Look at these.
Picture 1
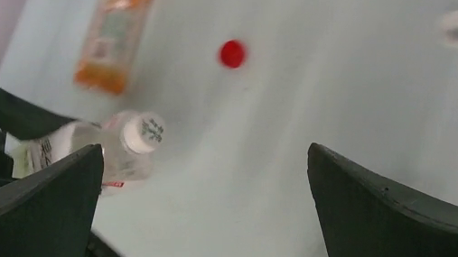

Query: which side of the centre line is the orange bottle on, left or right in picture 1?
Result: Left.
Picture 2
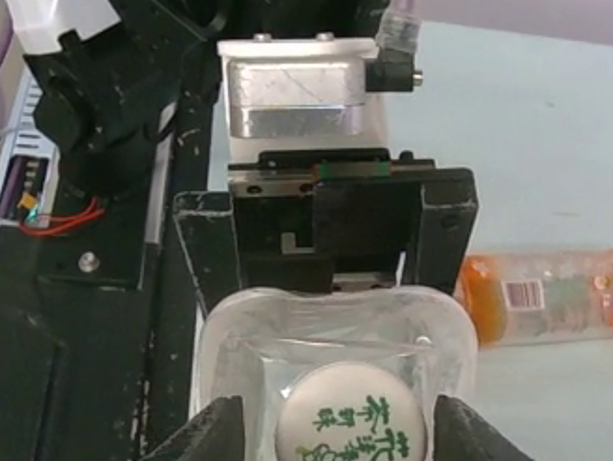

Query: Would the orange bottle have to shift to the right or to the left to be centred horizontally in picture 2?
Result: Left.
